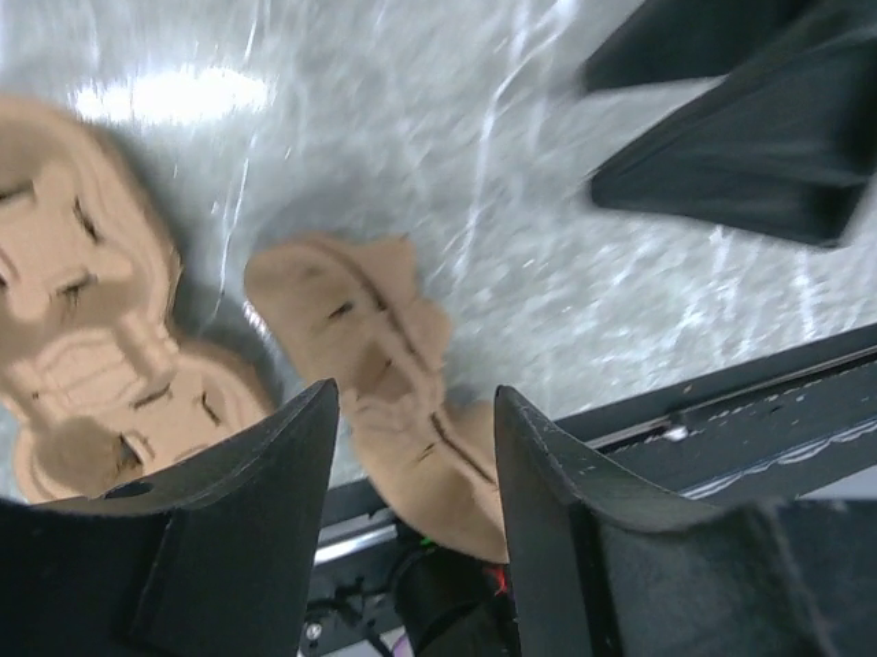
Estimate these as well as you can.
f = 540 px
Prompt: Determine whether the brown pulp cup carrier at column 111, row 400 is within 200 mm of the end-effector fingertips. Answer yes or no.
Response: Yes

